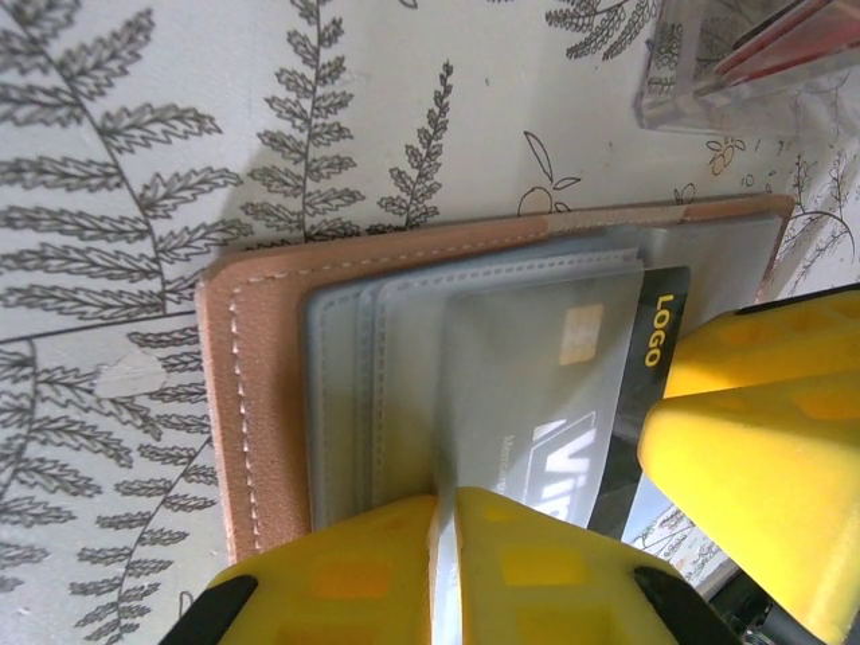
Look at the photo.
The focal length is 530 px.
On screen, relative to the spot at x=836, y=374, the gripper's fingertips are lower.
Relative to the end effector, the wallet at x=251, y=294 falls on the left.
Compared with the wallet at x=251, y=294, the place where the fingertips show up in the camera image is lower.
